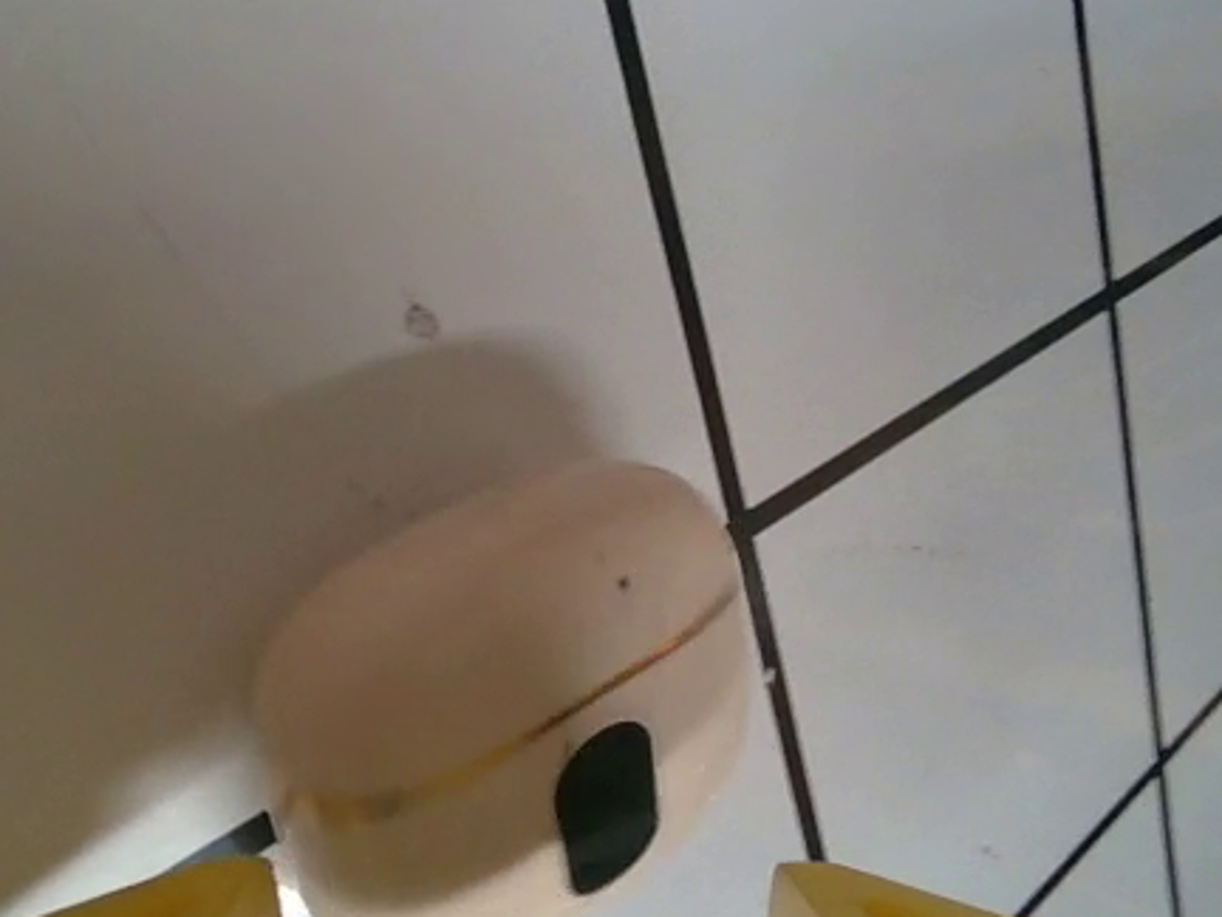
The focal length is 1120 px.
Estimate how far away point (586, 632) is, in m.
0.103
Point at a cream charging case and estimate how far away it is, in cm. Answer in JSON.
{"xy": [502, 700], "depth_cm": 9.9}
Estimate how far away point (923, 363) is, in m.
0.168
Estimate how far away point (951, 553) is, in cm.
17.8
